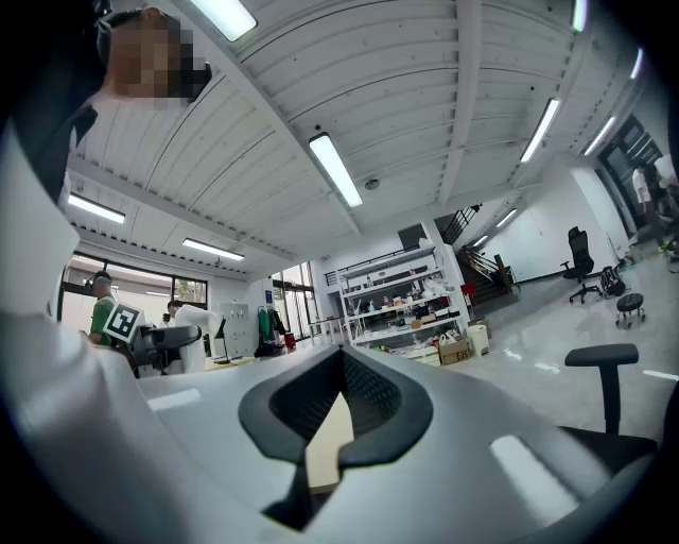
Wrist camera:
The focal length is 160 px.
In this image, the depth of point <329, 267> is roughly 19.4 ft.
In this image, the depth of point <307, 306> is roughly 17.9 ft.
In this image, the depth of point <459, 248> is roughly 18.1 ft.
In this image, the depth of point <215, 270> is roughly 11.4 ft.
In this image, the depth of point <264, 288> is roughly 15.9 ft.
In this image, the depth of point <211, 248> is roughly 7.5 ft.
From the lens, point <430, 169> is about 6.9 ft away.
